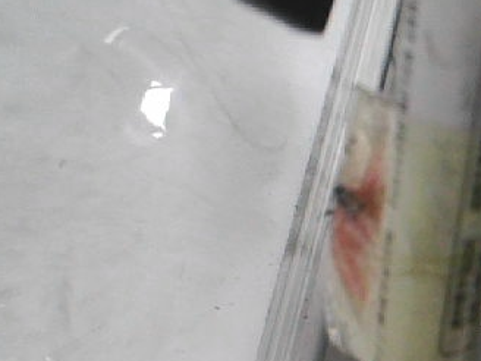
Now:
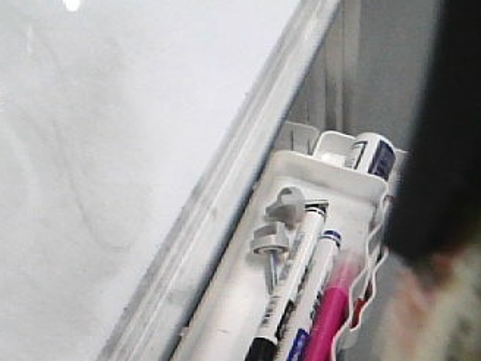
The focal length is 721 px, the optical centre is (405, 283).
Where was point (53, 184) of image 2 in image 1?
[197, 98]
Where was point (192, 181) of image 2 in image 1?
[328, 66]
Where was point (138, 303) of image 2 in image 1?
[306, 198]
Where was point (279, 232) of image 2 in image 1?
hidden
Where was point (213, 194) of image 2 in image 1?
[352, 75]
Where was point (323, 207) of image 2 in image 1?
hidden
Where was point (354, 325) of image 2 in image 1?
out of view
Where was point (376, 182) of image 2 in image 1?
out of view
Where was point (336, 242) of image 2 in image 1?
out of view
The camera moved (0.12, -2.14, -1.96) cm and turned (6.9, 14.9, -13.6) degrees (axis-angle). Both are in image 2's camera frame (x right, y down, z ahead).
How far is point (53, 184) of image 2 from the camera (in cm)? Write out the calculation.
Match in image 1: (197, 98)
Lens distortion: small
Without the rotation = (197, 98) rotated by (-6.9, -14.9, 13.6) degrees = (29, 103)
Shift in y = 103 - 184 = -81 px
Pixels from centre = 103 - 283 = -180 px
Depth = (focal length * move down - pixels from centre * move ahead) / shift = (721 * (-2.14) - (-180) * (-1.96)) / (-81) = (-1542.94 - 352.8) / (-81) = -1895.74 / (-81) = 23.4 cm
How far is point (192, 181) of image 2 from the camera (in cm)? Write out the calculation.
Match in image 1: (328, 66)
Lens distortion: small
Without the rotation = (328, 66) rotated by (-6.9, -14.9, 13.6) degrees = (181, 114)
Shift in y = 114 - 181 = -67 px
Pixels from centre = 114 - 283 = -169 px
Depth = (focal length * move down - pixels from centre * move ahead) / shift = (721 * (-2.14) - (-169) * (-1.96)) / (-67) = (-1542.94 - 331.24) / (-67) = -1874.18 / (-67) = 28.0 cm
